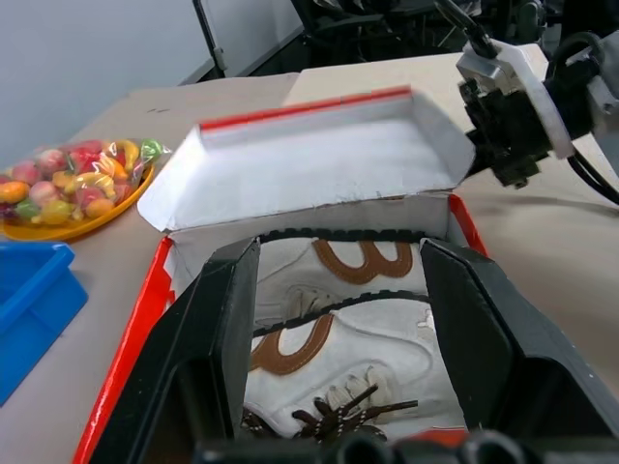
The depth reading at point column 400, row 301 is 213 mm.
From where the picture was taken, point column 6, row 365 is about 272 mm away.
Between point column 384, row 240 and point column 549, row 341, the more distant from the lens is point column 384, row 240.
